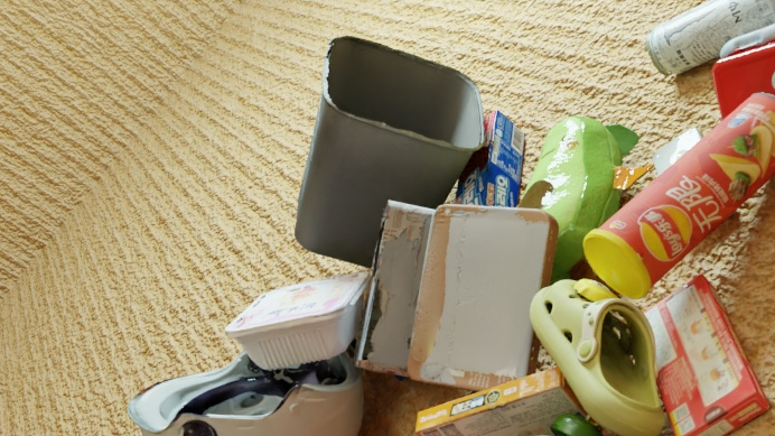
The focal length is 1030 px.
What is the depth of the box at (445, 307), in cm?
103.2
